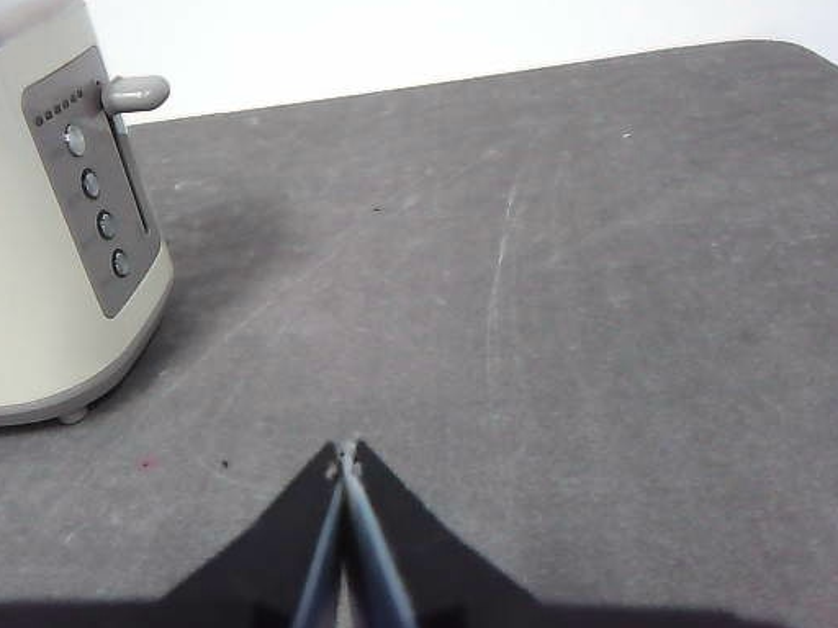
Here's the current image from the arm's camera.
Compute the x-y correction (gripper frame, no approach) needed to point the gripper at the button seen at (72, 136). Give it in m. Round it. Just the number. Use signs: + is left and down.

+0.12, -0.03

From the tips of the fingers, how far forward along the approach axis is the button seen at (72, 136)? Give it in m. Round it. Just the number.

0.23

